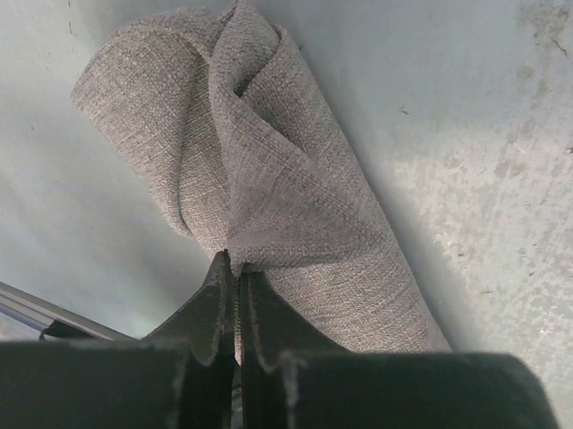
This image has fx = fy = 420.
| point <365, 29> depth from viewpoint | 117 millimetres. |
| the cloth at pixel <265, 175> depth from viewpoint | 126 millimetres. |
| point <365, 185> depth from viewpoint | 144 millimetres. |
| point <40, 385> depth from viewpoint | 29 millimetres. |
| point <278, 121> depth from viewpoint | 131 millimetres. |
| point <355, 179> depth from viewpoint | 141 millimetres. |
